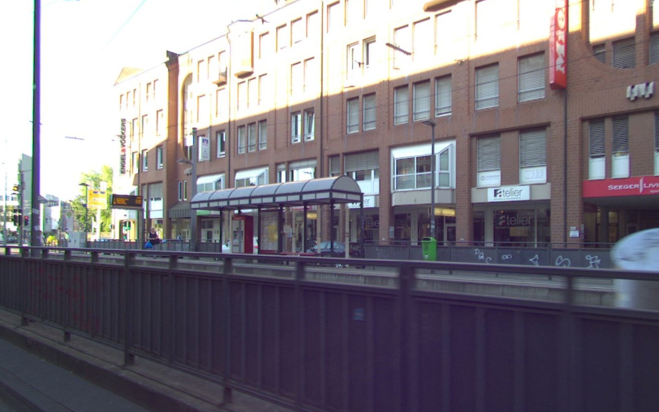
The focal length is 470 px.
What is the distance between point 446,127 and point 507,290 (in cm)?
1522

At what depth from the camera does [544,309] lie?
8780mm

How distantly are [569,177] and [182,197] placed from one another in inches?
1302

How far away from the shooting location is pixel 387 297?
35.5 feet

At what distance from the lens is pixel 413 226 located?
95.2ft

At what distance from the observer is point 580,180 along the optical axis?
19.8 m

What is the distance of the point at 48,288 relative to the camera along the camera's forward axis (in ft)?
17.4

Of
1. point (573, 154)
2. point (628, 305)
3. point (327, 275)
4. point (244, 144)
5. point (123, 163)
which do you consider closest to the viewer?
point (628, 305)

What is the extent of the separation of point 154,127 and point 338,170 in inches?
922

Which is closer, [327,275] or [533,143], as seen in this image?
[327,275]

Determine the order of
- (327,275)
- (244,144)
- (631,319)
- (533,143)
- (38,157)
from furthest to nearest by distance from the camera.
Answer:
(244,144)
(533,143)
(327,275)
(631,319)
(38,157)

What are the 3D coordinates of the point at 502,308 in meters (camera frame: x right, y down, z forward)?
(3.42, 1.96, 9.14)

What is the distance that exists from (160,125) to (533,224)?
114ft

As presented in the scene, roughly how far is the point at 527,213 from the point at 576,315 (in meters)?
20.8

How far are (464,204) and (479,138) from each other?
3260 millimetres

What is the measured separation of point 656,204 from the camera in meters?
24.2

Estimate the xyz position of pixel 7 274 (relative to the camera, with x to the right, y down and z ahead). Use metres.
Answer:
(-4.28, 0.89, 6.41)

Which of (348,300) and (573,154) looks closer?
(348,300)

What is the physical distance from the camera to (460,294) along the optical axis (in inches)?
439

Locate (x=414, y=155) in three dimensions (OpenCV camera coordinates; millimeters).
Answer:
(4501, -2586, 24877)

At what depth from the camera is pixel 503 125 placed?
22.2 meters

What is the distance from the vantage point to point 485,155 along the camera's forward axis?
23201 mm

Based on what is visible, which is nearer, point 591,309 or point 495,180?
point 591,309
